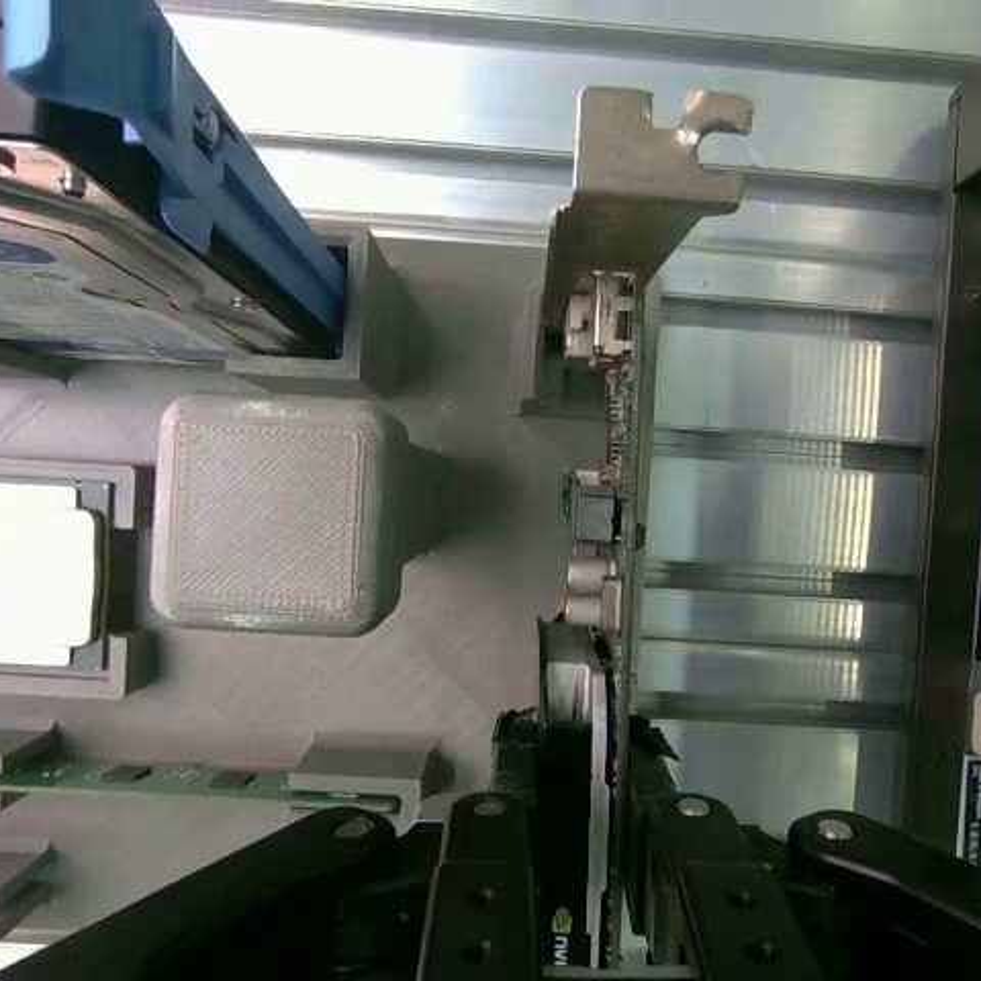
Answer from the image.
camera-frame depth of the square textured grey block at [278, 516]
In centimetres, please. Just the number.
9.4
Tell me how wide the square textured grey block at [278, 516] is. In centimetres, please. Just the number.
3.0
